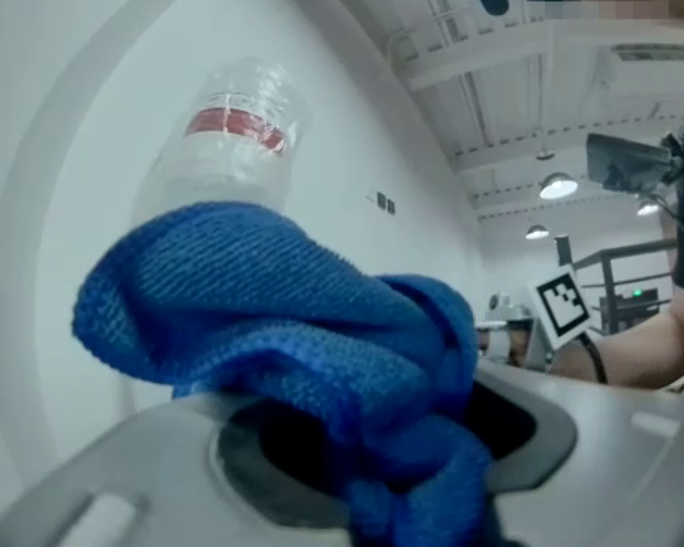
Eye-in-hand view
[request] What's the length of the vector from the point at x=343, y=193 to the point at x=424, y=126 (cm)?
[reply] I get 178.5 cm.
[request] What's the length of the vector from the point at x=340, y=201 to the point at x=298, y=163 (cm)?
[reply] I get 25.4 cm.
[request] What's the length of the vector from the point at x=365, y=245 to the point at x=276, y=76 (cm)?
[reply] I get 82.1 cm.
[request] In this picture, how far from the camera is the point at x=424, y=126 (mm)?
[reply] Depth: 2005 mm.
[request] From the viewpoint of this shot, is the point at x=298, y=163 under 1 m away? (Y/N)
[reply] Y.
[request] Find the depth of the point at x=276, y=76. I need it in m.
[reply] 0.382 m.
